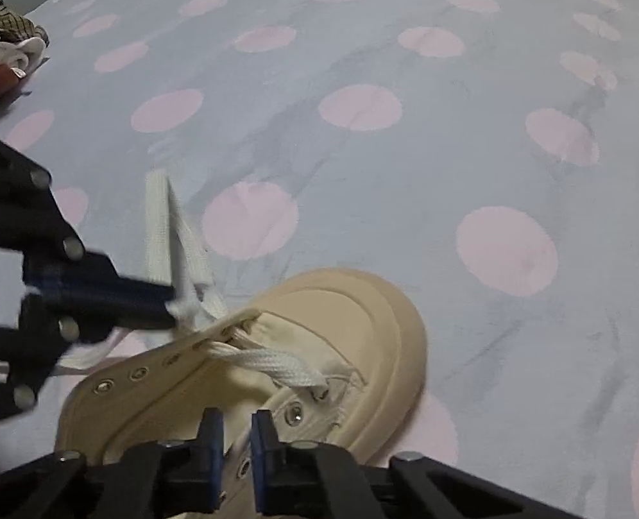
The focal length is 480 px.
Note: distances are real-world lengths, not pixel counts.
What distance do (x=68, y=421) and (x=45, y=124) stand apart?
427 millimetres

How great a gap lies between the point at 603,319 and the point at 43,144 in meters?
0.536

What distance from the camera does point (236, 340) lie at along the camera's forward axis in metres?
0.216

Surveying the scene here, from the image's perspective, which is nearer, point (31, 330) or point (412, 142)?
point (31, 330)

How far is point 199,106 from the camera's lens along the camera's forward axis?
43.9cm

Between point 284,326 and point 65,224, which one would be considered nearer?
point 65,224

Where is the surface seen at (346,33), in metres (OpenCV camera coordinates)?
(0.038, -0.256, 0.503)

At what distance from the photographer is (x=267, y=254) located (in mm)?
321

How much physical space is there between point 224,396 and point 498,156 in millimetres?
282

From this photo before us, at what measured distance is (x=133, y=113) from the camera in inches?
17.70

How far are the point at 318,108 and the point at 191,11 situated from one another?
335mm

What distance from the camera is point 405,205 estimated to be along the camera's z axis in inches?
13.29

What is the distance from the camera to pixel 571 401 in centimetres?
24.1

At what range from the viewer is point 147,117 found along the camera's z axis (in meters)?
0.442

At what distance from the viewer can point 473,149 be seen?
36.8 cm

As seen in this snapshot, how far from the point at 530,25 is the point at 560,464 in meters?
0.504

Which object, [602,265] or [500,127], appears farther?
[500,127]

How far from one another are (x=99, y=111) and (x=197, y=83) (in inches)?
4.38

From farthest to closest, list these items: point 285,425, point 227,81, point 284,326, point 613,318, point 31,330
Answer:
point 227,81, point 613,318, point 284,326, point 285,425, point 31,330

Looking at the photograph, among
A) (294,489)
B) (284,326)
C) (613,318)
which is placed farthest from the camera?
(613,318)

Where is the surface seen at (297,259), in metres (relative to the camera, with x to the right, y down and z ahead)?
(-0.015, 0.000, 0.316)

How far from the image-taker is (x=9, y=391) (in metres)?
0.112

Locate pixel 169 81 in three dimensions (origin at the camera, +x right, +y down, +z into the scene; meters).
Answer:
(-0.155, -0.197, 0.479)
